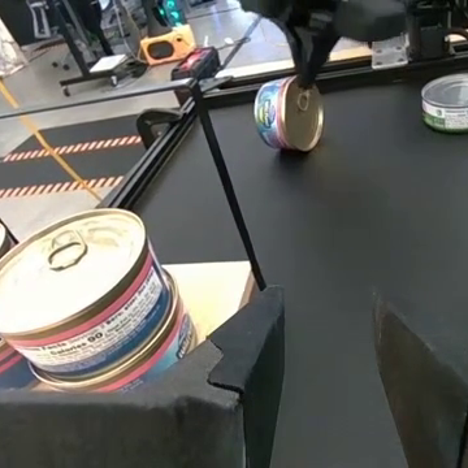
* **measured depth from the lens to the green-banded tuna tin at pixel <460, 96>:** 46.8 cm
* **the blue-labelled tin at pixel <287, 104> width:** 8.6 cm
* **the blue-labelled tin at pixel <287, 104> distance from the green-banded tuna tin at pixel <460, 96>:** 19.3 cm
